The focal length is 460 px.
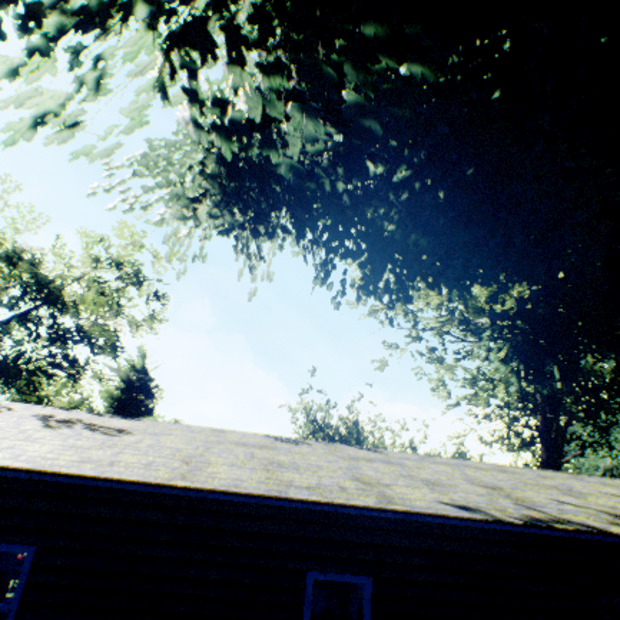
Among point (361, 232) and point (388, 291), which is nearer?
point (361, 232)

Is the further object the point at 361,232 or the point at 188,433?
the point at 188,433

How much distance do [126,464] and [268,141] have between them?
17.0 ft

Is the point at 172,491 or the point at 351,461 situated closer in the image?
the point at 172,491

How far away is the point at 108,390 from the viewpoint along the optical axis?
3105 centimetres

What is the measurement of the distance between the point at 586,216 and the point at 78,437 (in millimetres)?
9325

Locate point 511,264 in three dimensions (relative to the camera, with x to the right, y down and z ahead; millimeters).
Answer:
(3241, -702, 7320)

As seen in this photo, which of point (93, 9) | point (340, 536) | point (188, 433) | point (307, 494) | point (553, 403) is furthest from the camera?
point (553, 403)

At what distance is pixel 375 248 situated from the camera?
778 cm

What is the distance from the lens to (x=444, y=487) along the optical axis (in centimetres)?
829

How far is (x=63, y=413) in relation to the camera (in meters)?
11.6

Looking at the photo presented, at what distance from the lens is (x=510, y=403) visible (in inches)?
1256

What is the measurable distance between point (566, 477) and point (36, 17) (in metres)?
14.5

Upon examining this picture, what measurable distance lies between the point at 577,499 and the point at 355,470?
467 centimetres

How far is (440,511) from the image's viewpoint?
633 centimetres

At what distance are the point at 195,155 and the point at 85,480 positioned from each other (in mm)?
6529

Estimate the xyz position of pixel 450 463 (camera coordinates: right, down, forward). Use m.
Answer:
(3.82, 4.20, 12.03)

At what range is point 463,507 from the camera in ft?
22.3

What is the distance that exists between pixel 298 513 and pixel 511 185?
6659mm

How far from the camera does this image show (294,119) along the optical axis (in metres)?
6.26

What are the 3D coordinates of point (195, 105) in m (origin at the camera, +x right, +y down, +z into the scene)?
(-1.80, -3.19, 7.58)

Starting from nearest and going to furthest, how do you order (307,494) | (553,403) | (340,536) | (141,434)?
(307,494) < (340,536) < (141,434) < (553,403)

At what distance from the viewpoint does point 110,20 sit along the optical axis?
237 inches
